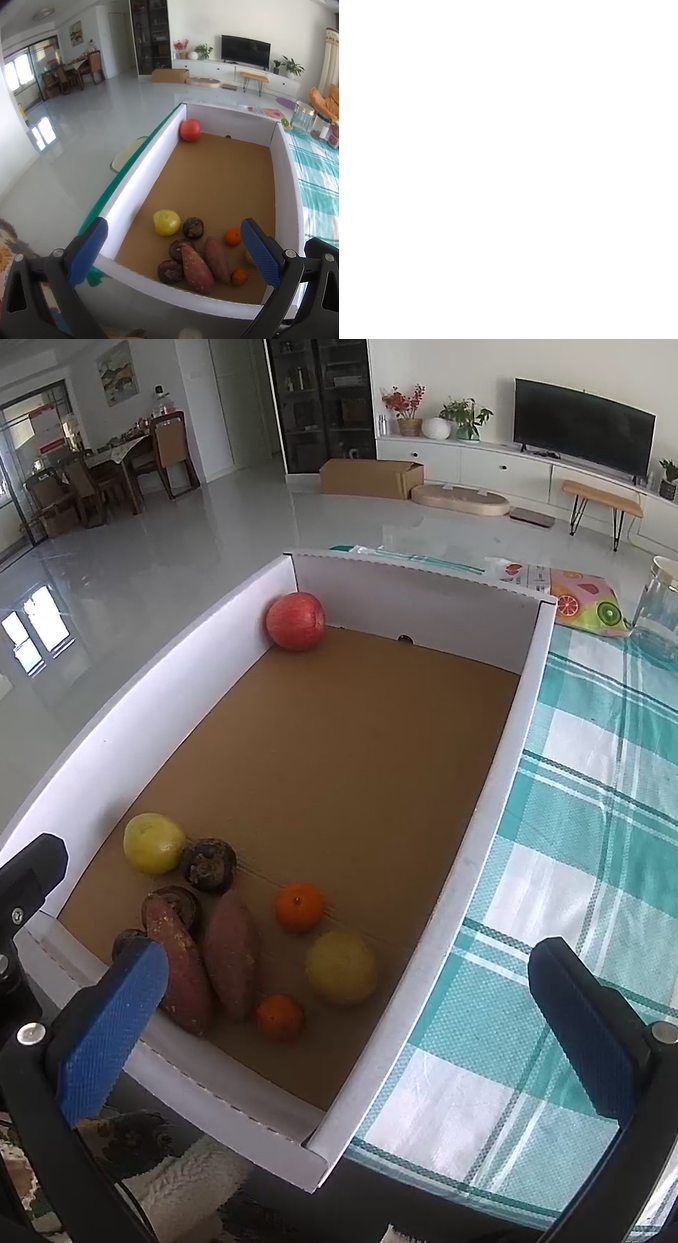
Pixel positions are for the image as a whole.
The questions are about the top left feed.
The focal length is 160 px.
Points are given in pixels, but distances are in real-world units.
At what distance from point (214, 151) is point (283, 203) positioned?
241 millimetres

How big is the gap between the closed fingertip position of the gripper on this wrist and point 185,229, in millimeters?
158

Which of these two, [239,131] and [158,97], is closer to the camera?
[239,131]

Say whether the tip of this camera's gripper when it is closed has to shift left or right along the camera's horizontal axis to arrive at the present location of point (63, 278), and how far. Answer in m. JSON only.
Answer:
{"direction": "left", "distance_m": 0.047}

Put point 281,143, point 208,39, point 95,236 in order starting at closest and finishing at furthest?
point 95,236, point 281,143, point 208,39

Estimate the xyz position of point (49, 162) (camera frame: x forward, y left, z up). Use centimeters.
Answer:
(141.2, 132.3, 8.3)

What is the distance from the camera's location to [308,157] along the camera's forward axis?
0.411m

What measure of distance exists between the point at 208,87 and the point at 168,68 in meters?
0.843

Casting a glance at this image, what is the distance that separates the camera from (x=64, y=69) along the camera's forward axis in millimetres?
2775

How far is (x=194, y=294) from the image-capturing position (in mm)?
135

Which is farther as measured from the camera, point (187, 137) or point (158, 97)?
point (158, 97)

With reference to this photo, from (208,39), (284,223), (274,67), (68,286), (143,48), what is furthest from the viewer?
(143,48)

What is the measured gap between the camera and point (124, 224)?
27.8 centimetres

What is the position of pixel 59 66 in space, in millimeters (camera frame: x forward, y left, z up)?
(2951, 3067, 2853)

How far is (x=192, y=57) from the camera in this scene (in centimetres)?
240.1

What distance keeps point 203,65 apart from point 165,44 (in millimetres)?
853

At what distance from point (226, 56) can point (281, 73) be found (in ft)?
3.364

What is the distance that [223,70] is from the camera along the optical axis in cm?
228.6

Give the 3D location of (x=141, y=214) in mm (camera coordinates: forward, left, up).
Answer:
(320, 57, -94)

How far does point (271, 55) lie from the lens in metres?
1.800

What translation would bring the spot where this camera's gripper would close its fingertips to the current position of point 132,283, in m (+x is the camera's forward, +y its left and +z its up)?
(0.019, 0.046, -0.094)

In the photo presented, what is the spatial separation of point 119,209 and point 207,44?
10.226 ft

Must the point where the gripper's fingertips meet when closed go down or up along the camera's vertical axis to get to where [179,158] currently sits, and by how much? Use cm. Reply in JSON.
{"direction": "up", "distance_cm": 6.5}

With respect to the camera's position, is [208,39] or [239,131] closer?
[239,131]

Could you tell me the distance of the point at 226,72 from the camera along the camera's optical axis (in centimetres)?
228.3

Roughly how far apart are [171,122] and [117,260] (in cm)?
33.4

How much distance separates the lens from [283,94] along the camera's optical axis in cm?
204.4
